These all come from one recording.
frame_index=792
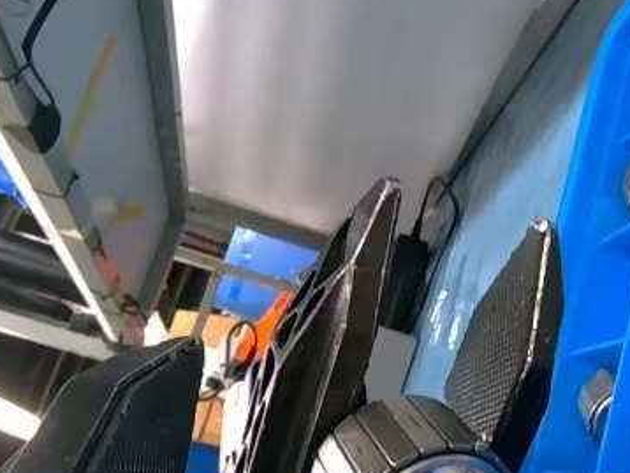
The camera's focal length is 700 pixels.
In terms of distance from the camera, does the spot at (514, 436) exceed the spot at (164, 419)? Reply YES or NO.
YES
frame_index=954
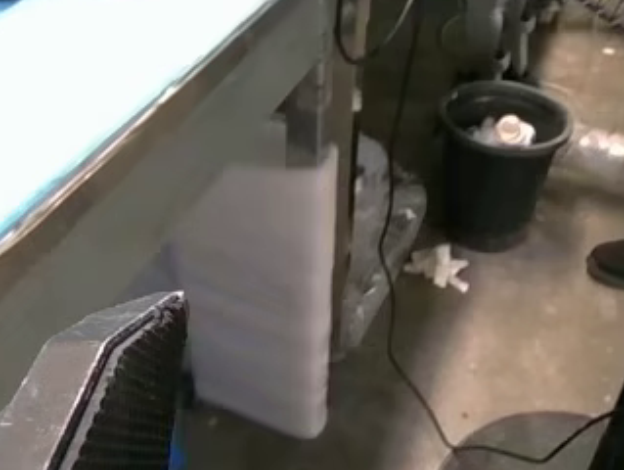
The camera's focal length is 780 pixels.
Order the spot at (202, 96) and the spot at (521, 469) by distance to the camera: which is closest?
spot at (202, 96)
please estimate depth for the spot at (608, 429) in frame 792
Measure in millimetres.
230
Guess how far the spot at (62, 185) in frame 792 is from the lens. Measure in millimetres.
696
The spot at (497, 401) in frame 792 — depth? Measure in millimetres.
132
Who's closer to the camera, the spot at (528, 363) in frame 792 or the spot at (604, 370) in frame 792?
spot at (528, 363) in frame 792
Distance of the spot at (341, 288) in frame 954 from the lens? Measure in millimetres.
1112
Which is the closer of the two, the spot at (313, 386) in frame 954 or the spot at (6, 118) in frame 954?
spot at (6, 118) in frame 954
